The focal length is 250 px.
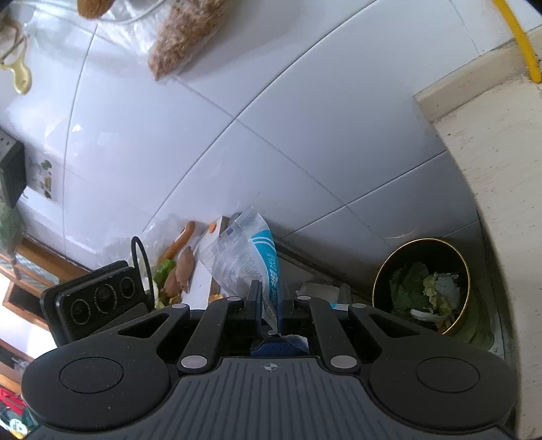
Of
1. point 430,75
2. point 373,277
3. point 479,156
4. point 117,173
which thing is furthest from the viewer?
point 373,277

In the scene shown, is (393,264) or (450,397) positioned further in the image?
(393,264)

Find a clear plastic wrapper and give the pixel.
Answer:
(246, 257)

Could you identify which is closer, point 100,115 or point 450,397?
point 450,397

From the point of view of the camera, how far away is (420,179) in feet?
1.26

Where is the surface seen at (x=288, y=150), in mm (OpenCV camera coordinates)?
(25, -119, 367)

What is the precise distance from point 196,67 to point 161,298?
43.6 cm

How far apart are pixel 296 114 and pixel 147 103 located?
8.39 inches

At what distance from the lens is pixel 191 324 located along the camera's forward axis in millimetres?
84

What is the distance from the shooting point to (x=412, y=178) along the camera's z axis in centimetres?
38.8

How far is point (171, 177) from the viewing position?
0.42m

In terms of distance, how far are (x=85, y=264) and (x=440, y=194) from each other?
46.79 inches

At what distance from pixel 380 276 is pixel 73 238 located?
0.94 metres

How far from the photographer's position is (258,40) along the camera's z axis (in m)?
0.23

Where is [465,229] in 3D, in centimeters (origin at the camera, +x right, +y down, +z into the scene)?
(45.7, -0.1, 47.1)

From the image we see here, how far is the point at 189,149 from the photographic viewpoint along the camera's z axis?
370mm

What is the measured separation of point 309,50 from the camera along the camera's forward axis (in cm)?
24.0

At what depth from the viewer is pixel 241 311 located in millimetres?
97
